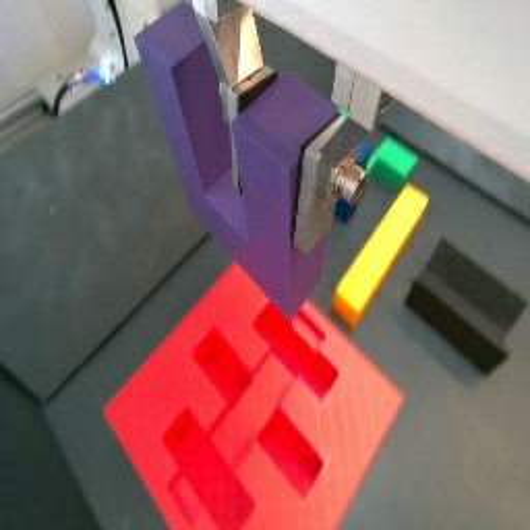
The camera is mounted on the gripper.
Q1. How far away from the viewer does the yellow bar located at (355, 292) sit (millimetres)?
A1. I'd say 422 millimetres.

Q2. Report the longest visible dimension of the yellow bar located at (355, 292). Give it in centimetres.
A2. Around 20.1 centimetres, longest side.

